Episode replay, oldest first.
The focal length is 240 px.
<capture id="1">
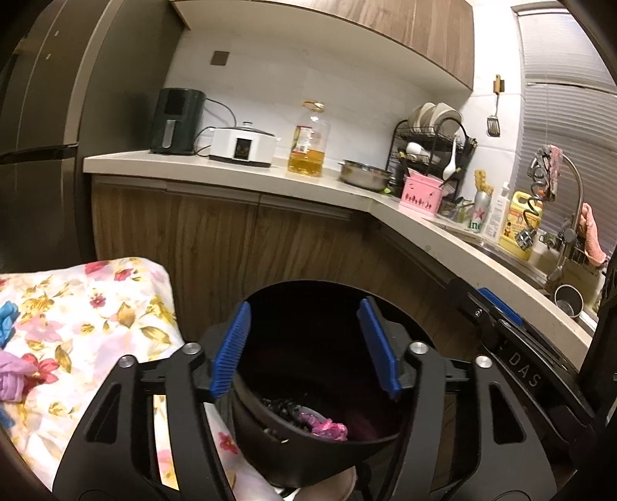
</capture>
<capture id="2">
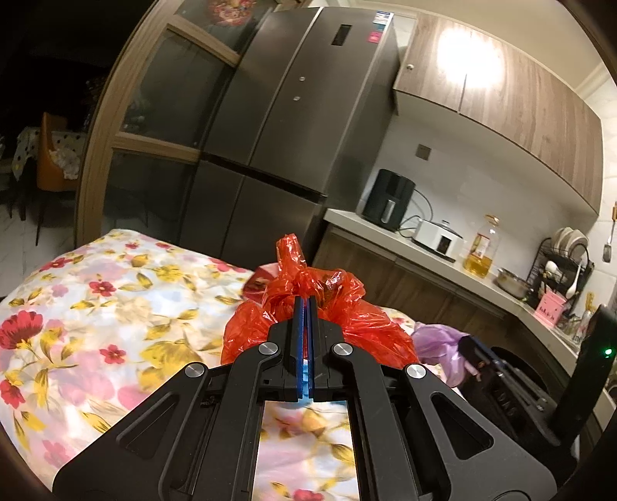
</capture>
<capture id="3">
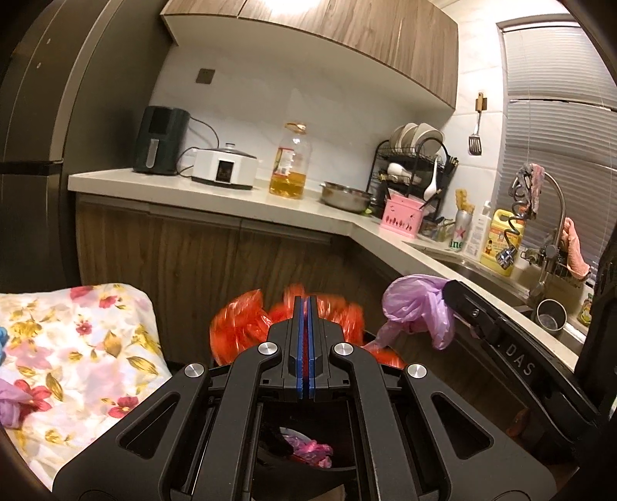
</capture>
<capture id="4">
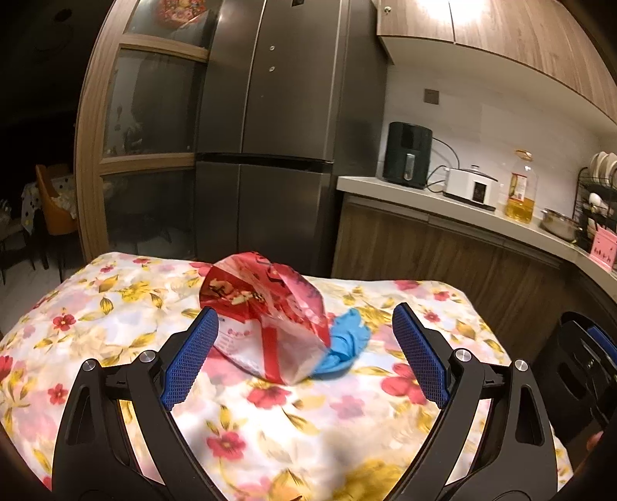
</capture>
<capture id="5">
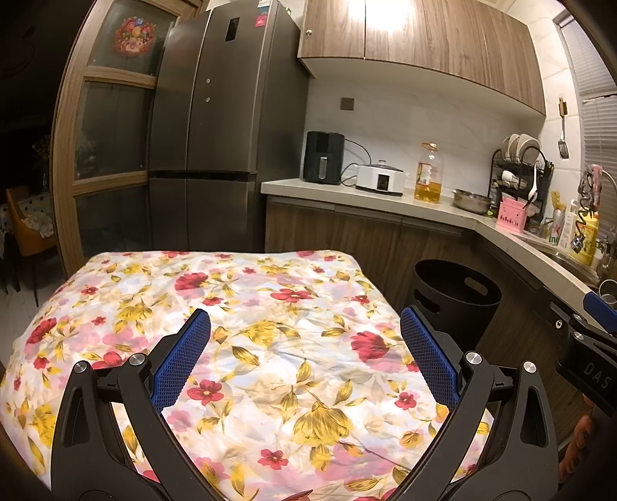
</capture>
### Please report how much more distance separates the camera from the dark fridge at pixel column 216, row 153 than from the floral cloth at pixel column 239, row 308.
Depth difference is 53.7 cm.

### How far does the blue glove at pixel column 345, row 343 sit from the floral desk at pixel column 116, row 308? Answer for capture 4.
Just about 29.7 cm.

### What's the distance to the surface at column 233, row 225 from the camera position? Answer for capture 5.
About 100.9 cm from the camera.

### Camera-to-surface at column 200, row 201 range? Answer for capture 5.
About 101.9 cm from the camera.

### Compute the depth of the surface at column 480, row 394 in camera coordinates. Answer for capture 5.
Estimated at 4.6 cm.

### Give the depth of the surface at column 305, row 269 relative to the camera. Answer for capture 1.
Roughly 79.0 cm.

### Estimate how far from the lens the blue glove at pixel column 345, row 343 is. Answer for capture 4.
About 22.3 cm.

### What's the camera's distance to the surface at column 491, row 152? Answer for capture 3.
Roughly 74.2 cm from the viewpoint.

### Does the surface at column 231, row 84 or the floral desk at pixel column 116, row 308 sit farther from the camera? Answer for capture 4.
The surface at column 231, row 84 is further away.

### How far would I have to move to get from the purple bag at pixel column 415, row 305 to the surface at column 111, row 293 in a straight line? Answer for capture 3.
I'd say 45.2 cm.

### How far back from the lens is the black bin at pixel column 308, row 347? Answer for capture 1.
Approximately 32.9 cm.

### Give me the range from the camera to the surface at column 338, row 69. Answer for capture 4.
I'd say 60.2 cm.

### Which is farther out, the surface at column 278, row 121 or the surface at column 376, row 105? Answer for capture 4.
That's the surface at column 376, row 105.

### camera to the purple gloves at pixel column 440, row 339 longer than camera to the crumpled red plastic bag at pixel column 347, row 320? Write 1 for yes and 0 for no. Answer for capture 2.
1

